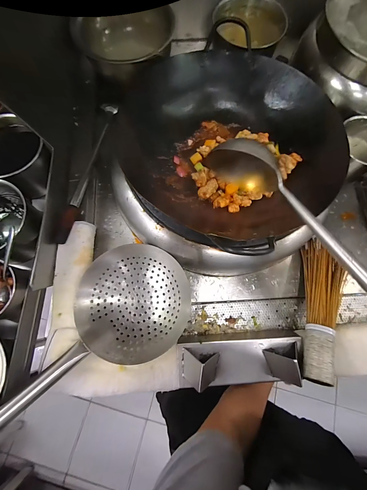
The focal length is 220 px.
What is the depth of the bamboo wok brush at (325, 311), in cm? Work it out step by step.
Edge pixels: (320, 242), (323, 385)
Real size across the view: about 29.5 cm
Apparent size = sqrt((323 - 320)^2 + (385 - 242)^2) = 143 px
Distance from the camera = focal length * real size / apparent size = 220 * 29.5 / 143 = 45.4 cm
